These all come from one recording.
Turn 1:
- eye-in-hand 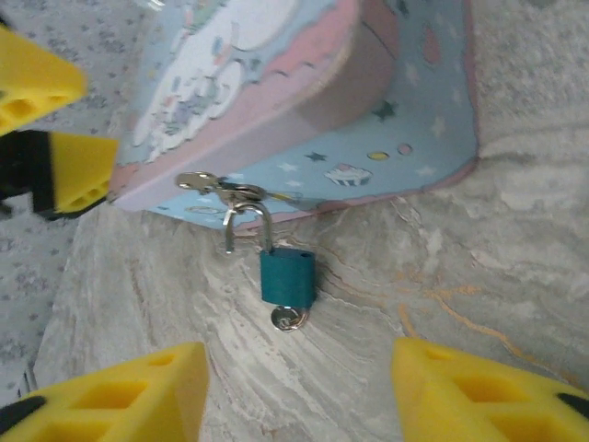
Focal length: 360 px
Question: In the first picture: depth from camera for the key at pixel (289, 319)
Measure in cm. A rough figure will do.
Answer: About 17 centimeters.

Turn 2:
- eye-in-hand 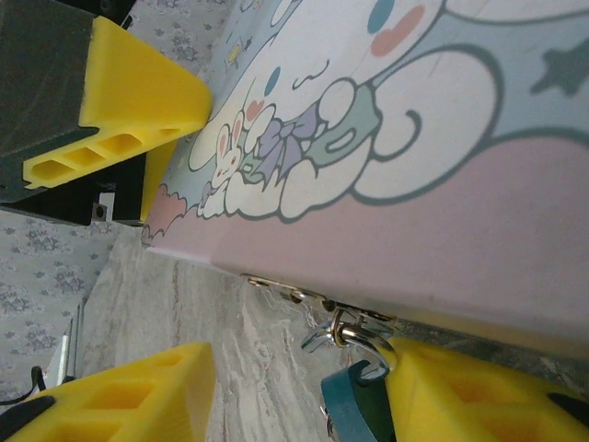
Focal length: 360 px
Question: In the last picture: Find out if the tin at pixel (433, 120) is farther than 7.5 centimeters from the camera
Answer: No.

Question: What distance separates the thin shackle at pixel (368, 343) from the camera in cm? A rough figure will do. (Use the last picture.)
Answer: About 8 centimeters.

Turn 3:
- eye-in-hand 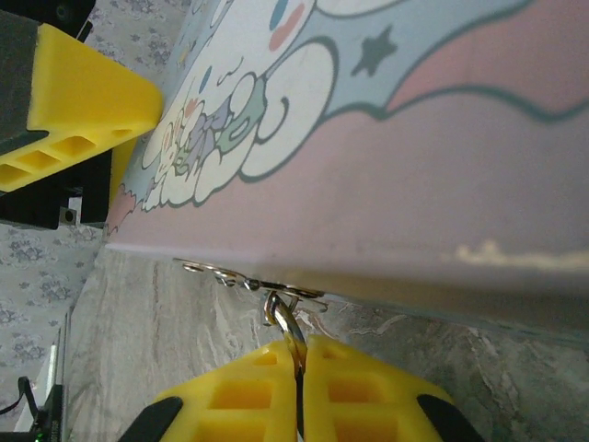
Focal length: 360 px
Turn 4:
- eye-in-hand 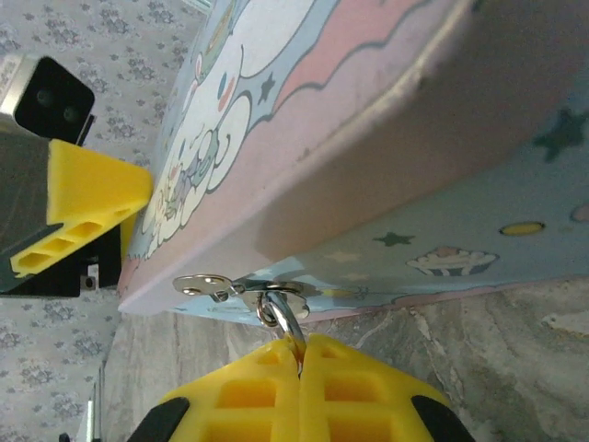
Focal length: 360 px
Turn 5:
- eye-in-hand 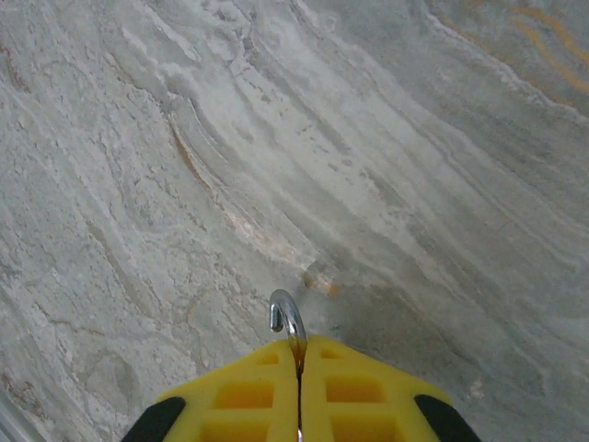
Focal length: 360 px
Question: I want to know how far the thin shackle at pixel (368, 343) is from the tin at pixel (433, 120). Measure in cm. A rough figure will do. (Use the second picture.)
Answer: About 6 centimeters.

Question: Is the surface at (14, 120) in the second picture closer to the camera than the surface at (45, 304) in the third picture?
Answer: Yes.

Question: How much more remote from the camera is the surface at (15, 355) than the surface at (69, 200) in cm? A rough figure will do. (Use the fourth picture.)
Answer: About 47 centimeters.

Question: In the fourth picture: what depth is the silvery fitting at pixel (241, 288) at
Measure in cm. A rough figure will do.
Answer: About 10 centimeters.

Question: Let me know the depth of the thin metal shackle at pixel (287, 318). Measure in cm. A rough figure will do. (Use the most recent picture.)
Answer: About 10 centimeters.

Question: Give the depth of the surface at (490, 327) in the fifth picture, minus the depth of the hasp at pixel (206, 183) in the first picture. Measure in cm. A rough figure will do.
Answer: -5 centimeters.

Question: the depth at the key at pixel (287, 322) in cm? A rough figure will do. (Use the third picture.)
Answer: About 9 centimeters.

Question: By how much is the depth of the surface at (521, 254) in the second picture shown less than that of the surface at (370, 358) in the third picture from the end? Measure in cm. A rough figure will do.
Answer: 5 centimeters.

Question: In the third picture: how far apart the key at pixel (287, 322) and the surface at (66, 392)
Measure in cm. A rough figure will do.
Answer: About 48 centimeters.

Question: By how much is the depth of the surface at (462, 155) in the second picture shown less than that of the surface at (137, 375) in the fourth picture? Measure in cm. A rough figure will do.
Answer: 37 centimeters.

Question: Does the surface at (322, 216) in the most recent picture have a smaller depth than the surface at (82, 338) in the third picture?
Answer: Yes.

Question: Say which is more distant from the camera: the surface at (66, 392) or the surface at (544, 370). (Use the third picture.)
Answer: The surface at (66, 392).

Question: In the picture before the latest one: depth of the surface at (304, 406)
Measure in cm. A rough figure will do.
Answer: About 6 centimeters.

